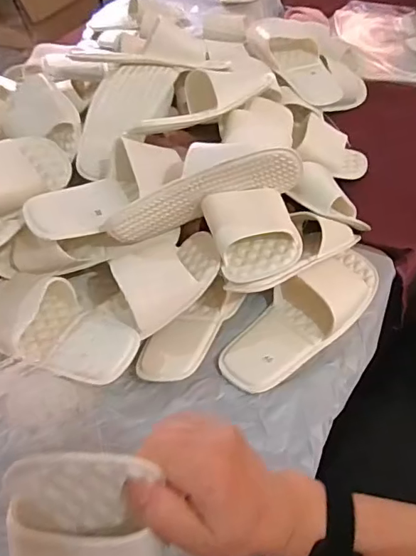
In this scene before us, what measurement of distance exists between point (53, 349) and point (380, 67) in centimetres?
83.9

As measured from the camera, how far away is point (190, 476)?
27.3 centimetres

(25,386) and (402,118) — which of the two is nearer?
(25,386)

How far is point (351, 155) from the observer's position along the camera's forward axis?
0.785 meters

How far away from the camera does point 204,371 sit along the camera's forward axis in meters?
0.558

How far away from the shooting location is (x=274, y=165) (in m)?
0.555

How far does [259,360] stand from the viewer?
0.549 metres

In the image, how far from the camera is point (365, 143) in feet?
3.024

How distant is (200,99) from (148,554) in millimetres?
581

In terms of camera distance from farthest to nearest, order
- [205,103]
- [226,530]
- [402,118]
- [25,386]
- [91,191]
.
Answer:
[402,118] > [205,103] > [91,191] > [25,386] > [226,530]

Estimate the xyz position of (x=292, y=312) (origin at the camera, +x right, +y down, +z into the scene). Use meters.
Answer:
(0.108, 0.046, 0.588)

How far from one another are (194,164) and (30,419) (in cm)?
31.9

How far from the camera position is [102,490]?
0.284 m

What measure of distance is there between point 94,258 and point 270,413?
292 mm

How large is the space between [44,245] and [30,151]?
143mm

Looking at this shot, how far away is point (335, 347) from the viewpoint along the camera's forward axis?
552mm

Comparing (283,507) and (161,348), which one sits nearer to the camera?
(283,507)

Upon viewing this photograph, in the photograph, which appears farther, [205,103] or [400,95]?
[400,95]

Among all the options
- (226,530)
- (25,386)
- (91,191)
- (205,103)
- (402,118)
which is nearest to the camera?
(226,530)

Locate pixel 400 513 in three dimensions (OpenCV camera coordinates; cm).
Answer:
(13.7, 16.9, 30.9)

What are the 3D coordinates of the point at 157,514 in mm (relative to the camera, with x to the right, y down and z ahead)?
(-28, 137, 274)

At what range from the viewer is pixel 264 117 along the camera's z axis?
0.713m

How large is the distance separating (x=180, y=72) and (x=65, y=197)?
0.293 meters
